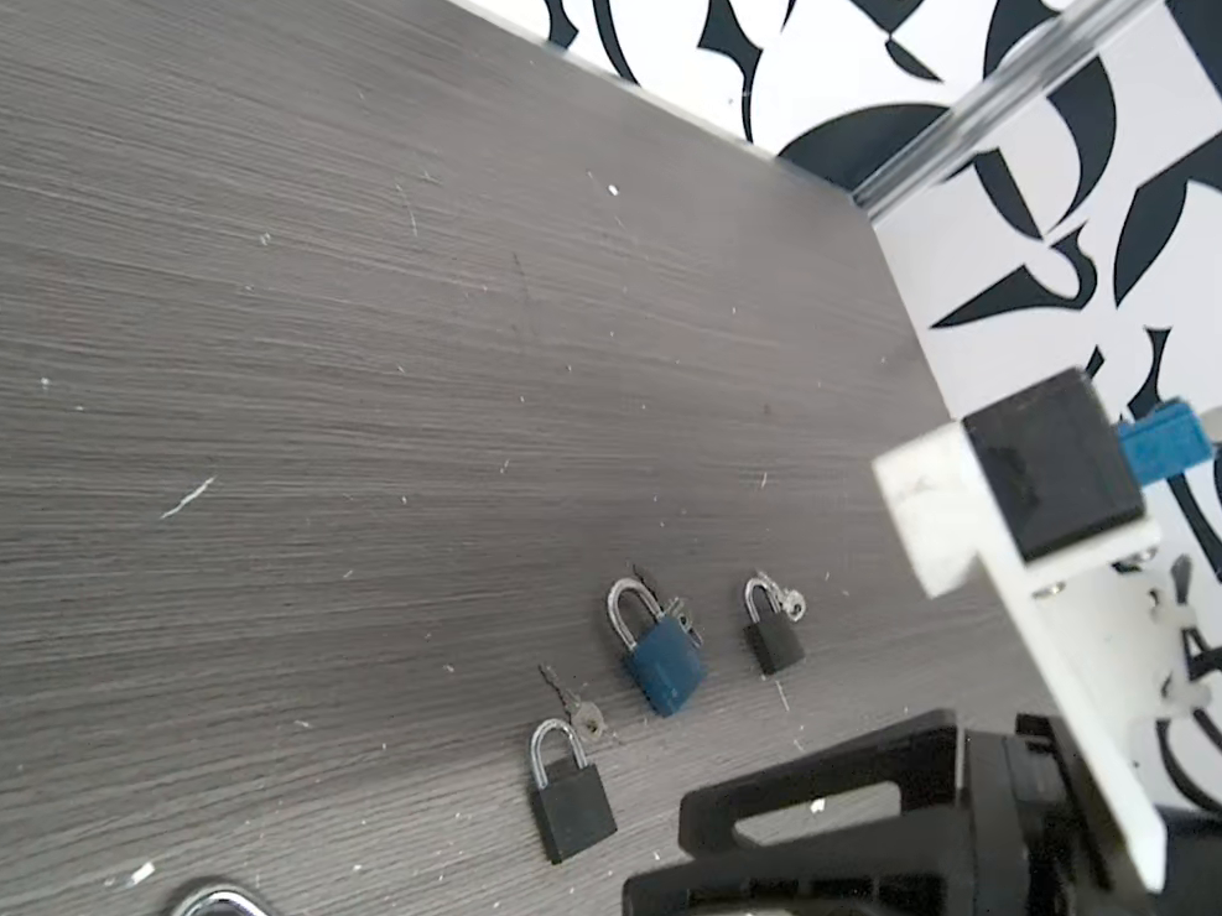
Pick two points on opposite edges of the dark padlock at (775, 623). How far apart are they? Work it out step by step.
Actual size ≈ 5.5 cm
Opposite edges: (773, 579), (779, 672)
Apparent size = √((779 - 773)² + (672 - 579)²) = 93 px
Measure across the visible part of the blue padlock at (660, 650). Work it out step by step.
Actual size ≈ 6.5 cm
Opposite edges: (632, 576), (682, 707)
Apparent size = √((682 - 632)² + (707 - 576)²) = 140 px
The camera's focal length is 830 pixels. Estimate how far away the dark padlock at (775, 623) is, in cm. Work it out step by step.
Depth = focal length · actual size / apparent size = 830 · 5.5 / 93 = 49.1 cm
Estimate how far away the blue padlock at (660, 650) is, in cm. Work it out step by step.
Depth = focal length · actual size / apparent size = 830 · 6.5 / 140 = 38.5 cm
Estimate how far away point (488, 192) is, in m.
0.483
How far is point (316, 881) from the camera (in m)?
0.276
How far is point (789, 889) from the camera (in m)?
0.173
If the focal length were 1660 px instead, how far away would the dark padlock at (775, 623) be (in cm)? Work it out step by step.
Depth = focal length · actual size / apparent size = 1660 · 5.5 / 93 = 98.2 cm
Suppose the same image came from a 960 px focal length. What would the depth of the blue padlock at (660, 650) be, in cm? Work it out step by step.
Depth = focal length · actual size / apparent size = 960 · 6.5 / 140 = 44.6 cm
